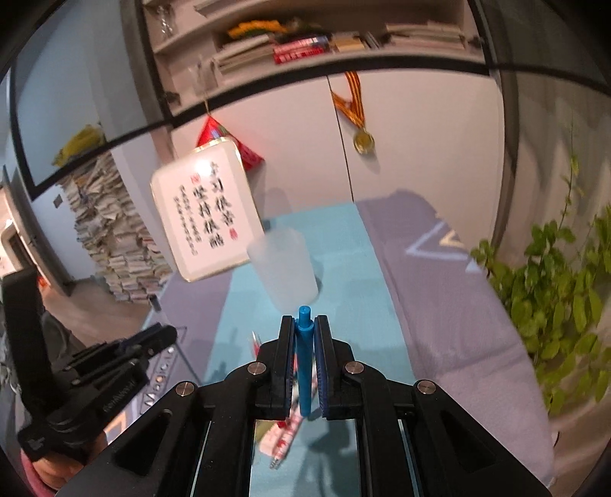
**Question:** Which sits in front relative to the camera, the spot at (166,96) or the blue pen at (304,359)?
a. the spot at (166,96) b. the blue pen at (304,359)
**Answer:** b

**Question:** Which is closer to the camera if you compare the spot at (115,366) and the spot at (400,223)?
a. the spot at (400,223) b. the spot at (115,366)
**Answer:** b

**Question:** Give me the depth of the spot at (324,237).
a. 10.3 cm b. 44.2 cm c. 27.2 cm d. 16.7 cm
**Answer:** b

**Question:** I want to know how far the spot at (155,101) is from the camera.
a. 51.1 cm b. 29.9 cm
**Answer:** a

**Question:** how far past the spot at (308,369) is the spot at (162,84), depth-wise
a. 37.2 cm b. 21.6 cm
**Answer:** a

**Question:** What is the true 3D distance from the blue pen at (304,359) to the spot at (166,96)?
a. 141.0 cm b. 84.0 cm c. 236.8 cm
**Answer:** b

